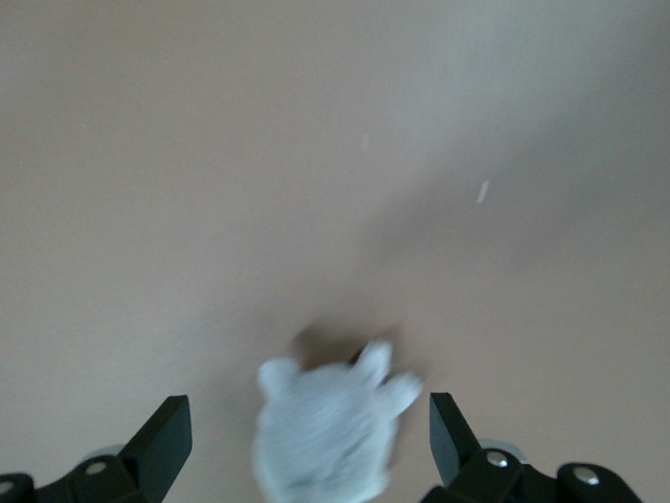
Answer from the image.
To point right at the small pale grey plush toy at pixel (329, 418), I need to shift 1 centimetre to the right and 5 centimetres down.
